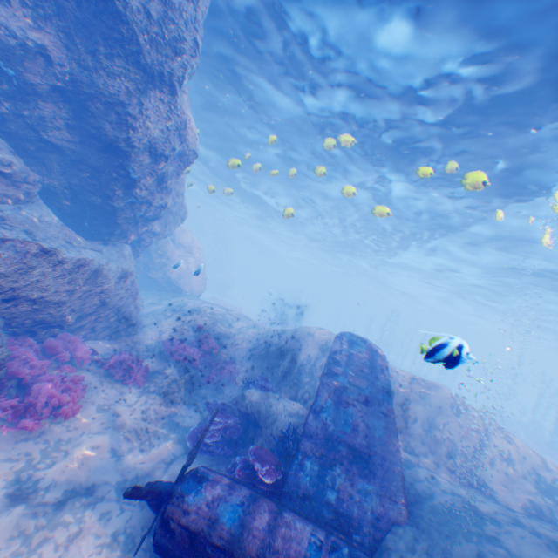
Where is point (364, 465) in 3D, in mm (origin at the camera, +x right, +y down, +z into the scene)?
(1992, 4363, 6539)

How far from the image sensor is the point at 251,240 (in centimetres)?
6419

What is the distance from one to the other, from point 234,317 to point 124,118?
436 inches

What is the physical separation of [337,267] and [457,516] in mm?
48914

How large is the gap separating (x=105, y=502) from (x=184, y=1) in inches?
485

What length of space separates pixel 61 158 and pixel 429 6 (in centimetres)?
1160

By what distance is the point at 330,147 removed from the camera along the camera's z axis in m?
12.2

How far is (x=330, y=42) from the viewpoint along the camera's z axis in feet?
30.7

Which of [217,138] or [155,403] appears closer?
[155,403]

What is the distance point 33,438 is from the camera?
5.90 m

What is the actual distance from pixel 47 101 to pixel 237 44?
23.4 feet

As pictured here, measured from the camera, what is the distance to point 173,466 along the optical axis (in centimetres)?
684

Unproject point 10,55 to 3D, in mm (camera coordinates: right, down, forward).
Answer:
(-6748, -5611, 7000)

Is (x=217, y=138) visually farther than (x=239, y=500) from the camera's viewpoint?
Yes

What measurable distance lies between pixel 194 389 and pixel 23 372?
506cm

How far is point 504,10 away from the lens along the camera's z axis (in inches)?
267

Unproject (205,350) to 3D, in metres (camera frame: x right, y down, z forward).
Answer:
(-3.23, 3.11, 12.23)

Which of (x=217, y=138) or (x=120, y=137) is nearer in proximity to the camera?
(x=120, y=137)

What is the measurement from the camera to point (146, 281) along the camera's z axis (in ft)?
64.2

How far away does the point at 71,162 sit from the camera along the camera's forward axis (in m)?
9.13

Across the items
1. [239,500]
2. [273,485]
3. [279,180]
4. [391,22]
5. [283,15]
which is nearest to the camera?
[239,500]

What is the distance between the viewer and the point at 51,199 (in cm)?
974

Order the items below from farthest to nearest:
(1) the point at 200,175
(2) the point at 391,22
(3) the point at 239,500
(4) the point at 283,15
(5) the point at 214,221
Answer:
(5) the point at 214,221
(1) the point at 200,175
(4) the point at 283,15
(2) the point at 391,22
(3) the point at 239,500
